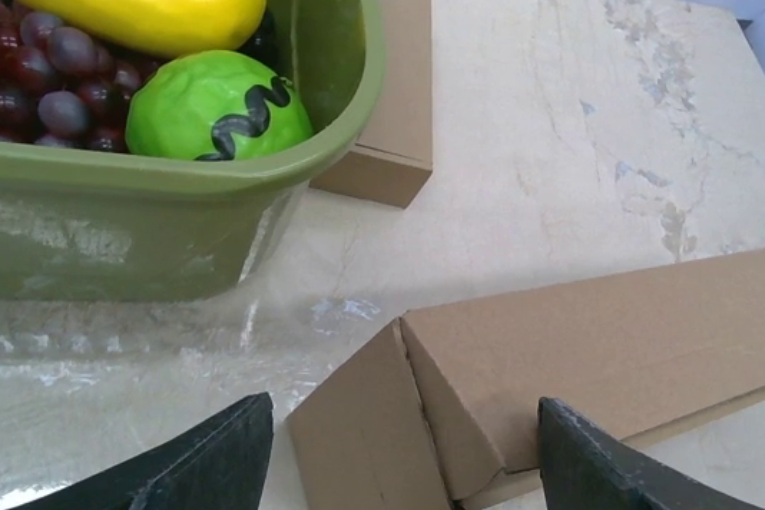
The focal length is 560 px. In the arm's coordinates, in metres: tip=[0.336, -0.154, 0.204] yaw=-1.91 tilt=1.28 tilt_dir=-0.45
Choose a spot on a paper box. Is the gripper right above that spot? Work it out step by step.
Paper box: pixel (419, 429)
Where the gripper would land: (290, 491)
Offset right in the picture: about 0.014 m
Offset up in the picture: about 0.002 m
Picture right, in the arm's axes = (cos(yaw), sin(yaw)) = (cos(-1.91), sin(-1.91)) = (-0.333, -0.943)
Picture up, in the arm's axes = (-sin(yaw), cos(yaw)) = (0.943, -0.333)
Move = offset right * picture right + offset up * picture up = 0.014 * (-0.333, -0.943) + 0.002 * (0.943, -0.333) = (-0.003, -0.014) m
New position = tip + move = (0.336, -0.154) + (-0.003, -0.014) = (0.333, -0.168) m
Length of the move = sqrt((-0.003)^2 + (-0.014)^2) = 0.014 m
Lined up (within 0.02 m)? 0.014 < 0.02, so yes
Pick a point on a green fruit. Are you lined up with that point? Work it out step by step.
Green fruit: pixel (212, 106)
Where the gripper would land: (290, 491)
Offset right in the picture: about -0.066 m
Offset up in the picture: about 0.132 m
Picture right, in the arm's axes = (cos(yaw), sin(yaw)) = (cos(-1.91), sin(-1.91)) = (-0.333, -0.943)
Picture up, in the arm's axes = (-sin(yaw), cos(yaw)) = (0.943, -0.333)
Move = offset right * picture right + offset up * picture up = -0.066 * (-0.333, -0.943) + 0.132 * (0.943, -0.333) = (0.146, 0.018) m
New position = tip + move = (0.336, -0.154) + (0.146, 0.018) = (0.482, -0.136) m
Length of the move = sqrt(0.146^2 + 0.018^2) = 0.147 m
Lined up (within 0.02 m)? 0.147 >= 0.02, so no
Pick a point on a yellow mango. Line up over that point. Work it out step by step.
Yellow mango: pixel (168, 13)
Where the gripper would land: (290, 491)
Offset right in the picture: about -0.096 m
Offset up in the picture: about 0.204 m
Picture right, in the arm's axes = (cos(yaw), sin(yaw)) = (cos(-1.91), sin(-1.91)) = (-0.333, -0.943)
Picture up, in the arm's axes = (-sin(yaw), cos(yaw)) = (0.943, -0.333)
Move = offset right * picture right + offset up * picture up = -0.096 * (-0.333, -0.943) + 0.204 * (0.943, -0.333) = (0.224, 0.023) m
New position = tip + move = (0.336, -0.154) + (0.224, 0.023) = (0.560, -0.131) m
Length of the move = sqrt(0.224^2 + 0.023^2) = 0.225 m
Lined up before moving (within 0.02 m)? 0.225 >= 0.02, so no
